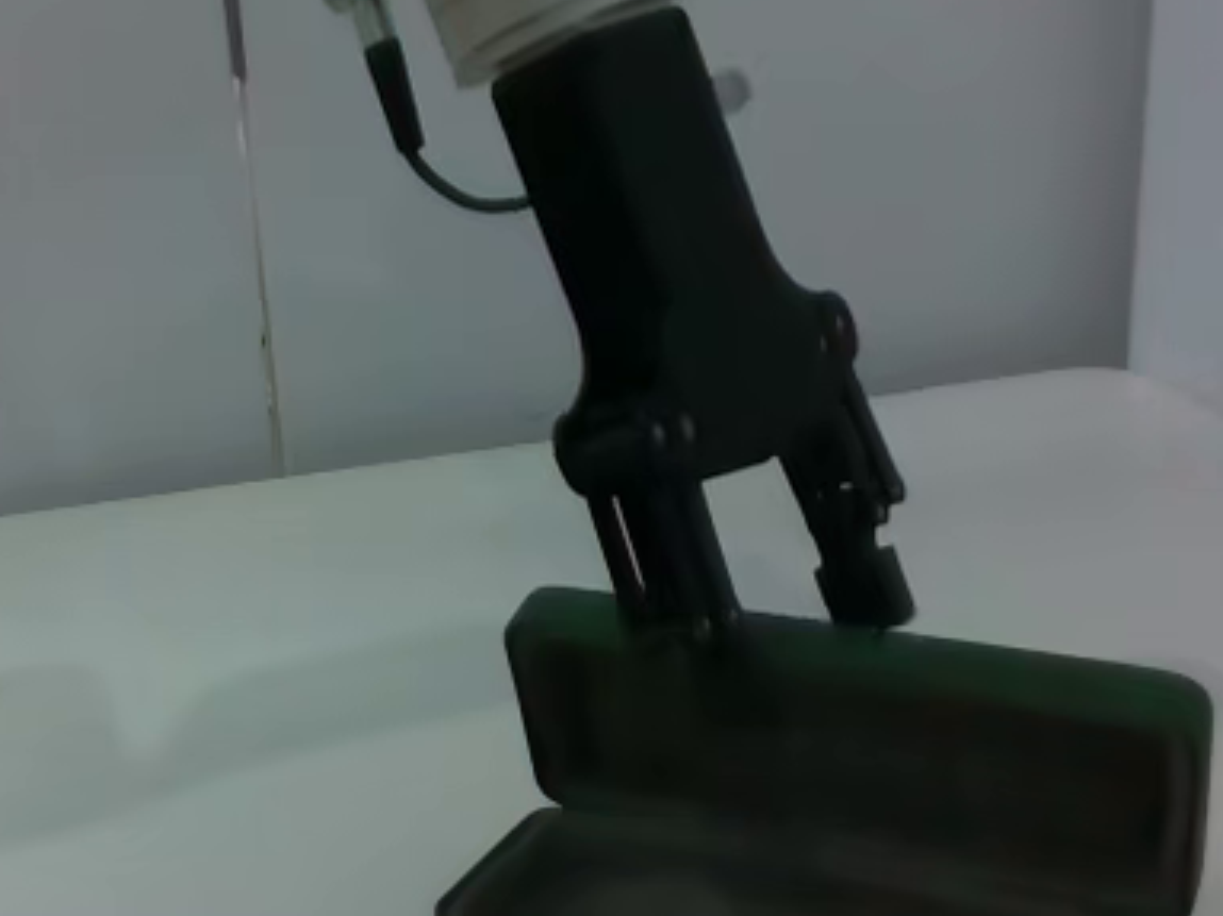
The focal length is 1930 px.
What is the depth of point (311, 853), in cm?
54.8
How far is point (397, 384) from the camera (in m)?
0.822
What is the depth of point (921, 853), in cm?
47.1
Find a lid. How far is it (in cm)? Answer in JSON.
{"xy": [1036, 783], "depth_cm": 44.3}
